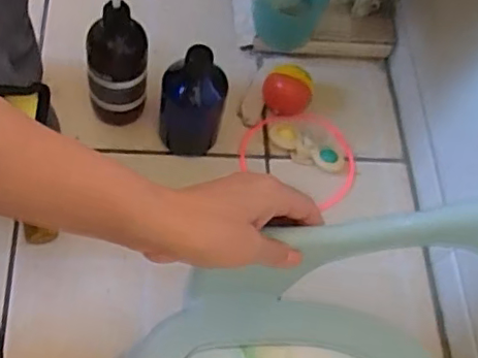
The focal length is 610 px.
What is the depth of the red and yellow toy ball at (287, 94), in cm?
83.0
